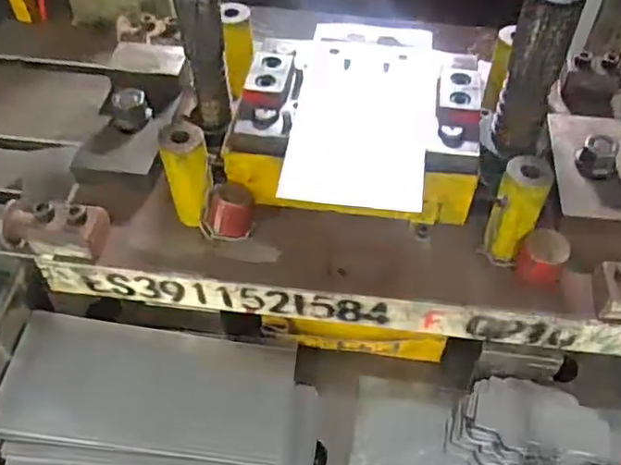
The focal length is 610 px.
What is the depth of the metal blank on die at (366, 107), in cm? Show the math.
Edges: (357, 24), (357, 208)
Real span ≈ 17.5 cm
Span in pixels = 208 − 24 = 184 px
Distance from the camera = focal length × real span ÷ span in pixels = 610 × 17.5 ÷ 184 = 58.0 cm
